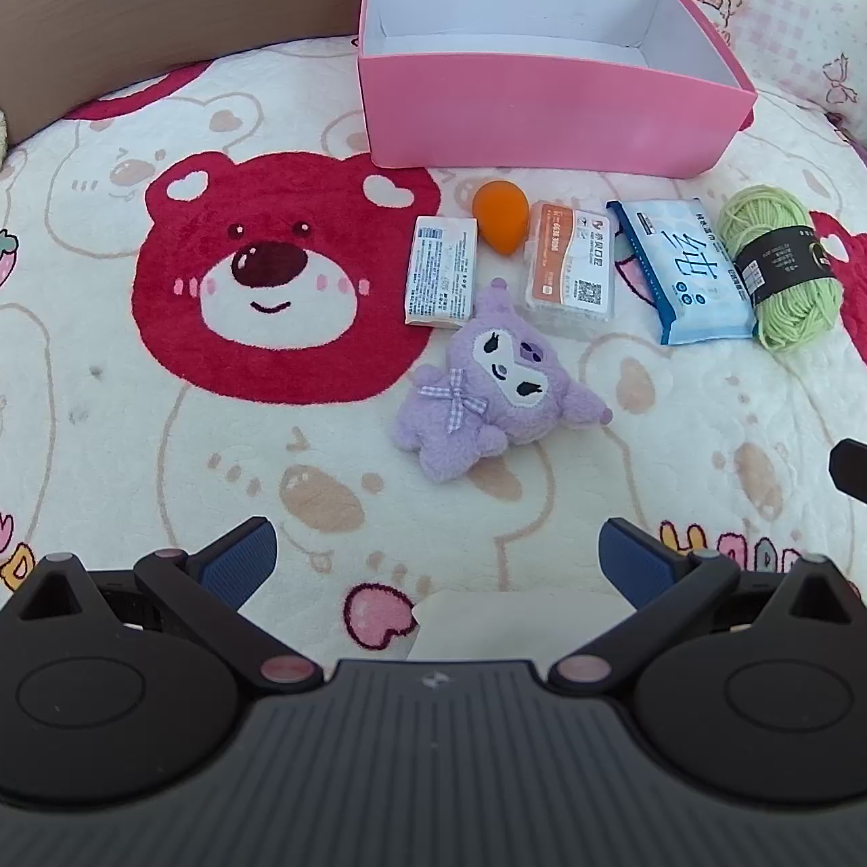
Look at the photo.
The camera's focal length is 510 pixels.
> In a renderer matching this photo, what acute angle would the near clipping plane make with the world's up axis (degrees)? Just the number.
73
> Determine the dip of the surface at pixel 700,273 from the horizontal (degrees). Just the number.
5
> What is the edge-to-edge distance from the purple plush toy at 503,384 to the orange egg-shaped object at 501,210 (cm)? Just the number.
3.9
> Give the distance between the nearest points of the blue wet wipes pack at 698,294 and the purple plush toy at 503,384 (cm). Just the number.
8.2
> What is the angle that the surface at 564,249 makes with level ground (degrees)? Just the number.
2
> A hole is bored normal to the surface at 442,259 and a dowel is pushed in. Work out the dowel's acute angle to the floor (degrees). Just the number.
89
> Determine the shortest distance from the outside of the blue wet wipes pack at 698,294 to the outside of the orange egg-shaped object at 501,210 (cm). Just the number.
6.5
